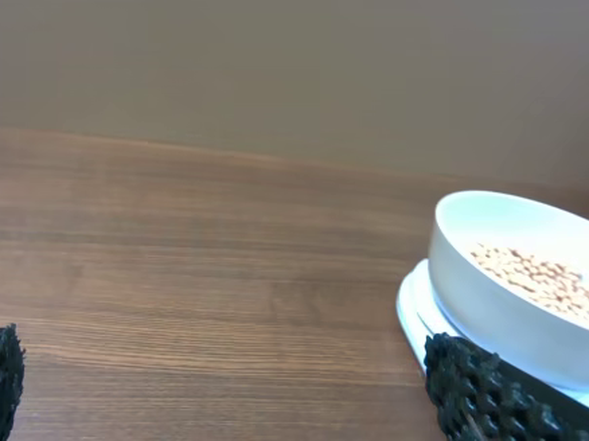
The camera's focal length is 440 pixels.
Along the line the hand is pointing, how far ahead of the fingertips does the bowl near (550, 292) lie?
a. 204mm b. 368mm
a
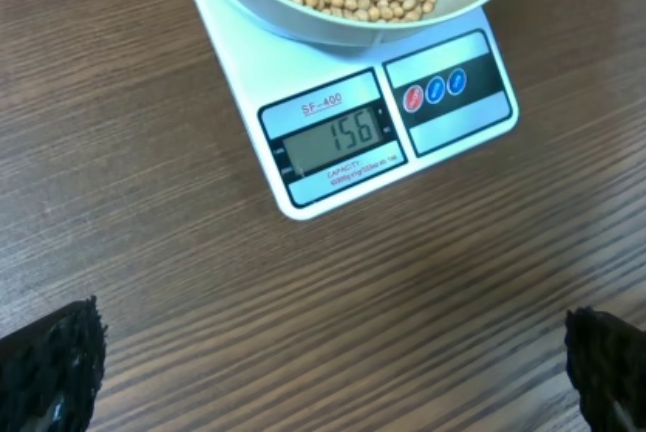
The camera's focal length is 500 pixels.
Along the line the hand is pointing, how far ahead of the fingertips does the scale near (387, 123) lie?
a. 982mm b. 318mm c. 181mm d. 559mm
c
